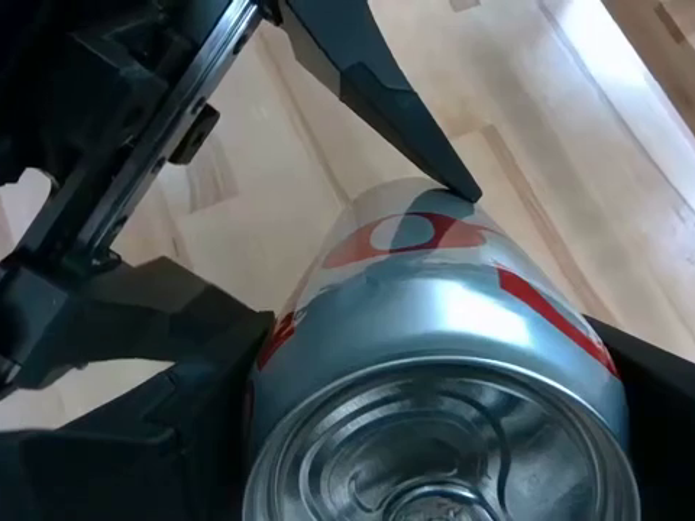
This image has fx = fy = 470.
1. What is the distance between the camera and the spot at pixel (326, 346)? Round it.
About 3 inches.
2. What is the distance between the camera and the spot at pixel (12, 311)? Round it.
About 4 inches.
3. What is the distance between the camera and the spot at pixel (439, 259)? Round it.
About 3 inches.
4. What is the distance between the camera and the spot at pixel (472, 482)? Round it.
About 3 inches.
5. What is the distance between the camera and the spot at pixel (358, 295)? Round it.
About 3 inches.
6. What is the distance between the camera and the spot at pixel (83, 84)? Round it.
About 4 inches.
